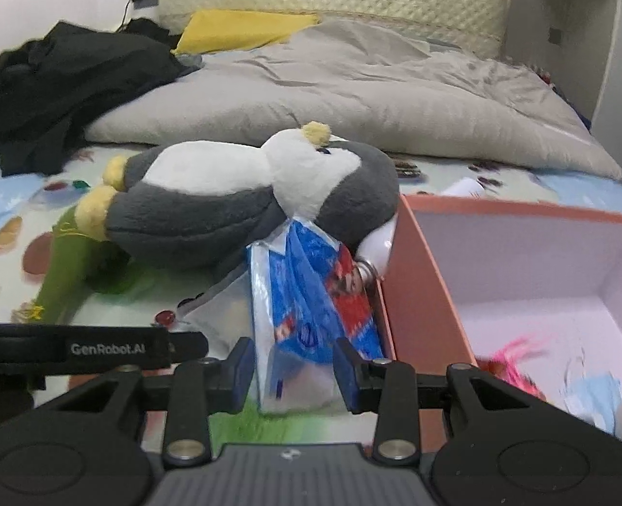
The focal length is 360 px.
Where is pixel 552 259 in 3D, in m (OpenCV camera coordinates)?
(0.247, 0.005, 0.308)

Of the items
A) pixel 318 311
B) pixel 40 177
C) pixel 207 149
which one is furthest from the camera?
pixel 40 177

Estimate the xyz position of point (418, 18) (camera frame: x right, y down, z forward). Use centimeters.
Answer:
(55.3, -117.6, 147.4)

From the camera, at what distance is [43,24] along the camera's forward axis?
1227 mm

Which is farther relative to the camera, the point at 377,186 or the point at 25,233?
the point at 25,233

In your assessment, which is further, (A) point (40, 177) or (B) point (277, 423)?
(A) point (40, 177)

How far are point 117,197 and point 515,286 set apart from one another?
1.300 feet

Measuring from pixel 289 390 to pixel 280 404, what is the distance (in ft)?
0.043

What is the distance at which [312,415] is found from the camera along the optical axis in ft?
0.813

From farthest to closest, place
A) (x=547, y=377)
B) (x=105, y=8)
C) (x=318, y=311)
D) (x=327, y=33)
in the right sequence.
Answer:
(x=105, y=8) → (x=327, y=33) → (x=547, y=377) → (x=318, y=311)

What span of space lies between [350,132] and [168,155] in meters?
0.308

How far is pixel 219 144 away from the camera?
0.352 m

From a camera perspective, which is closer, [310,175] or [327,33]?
[310,175]

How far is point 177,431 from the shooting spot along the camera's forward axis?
0.194 ft

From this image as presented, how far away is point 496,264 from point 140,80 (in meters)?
0.743

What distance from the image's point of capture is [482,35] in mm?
1474

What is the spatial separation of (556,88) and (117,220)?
2.084 meters

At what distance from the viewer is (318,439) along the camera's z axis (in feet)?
0.764

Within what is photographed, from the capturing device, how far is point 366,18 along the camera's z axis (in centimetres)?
151.5

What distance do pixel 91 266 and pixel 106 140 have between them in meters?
0.382

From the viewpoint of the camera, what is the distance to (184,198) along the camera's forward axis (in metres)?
0.291

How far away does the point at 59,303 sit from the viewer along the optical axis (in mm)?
274

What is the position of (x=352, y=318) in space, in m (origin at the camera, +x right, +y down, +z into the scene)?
(0.033, 0.052, 0.282)
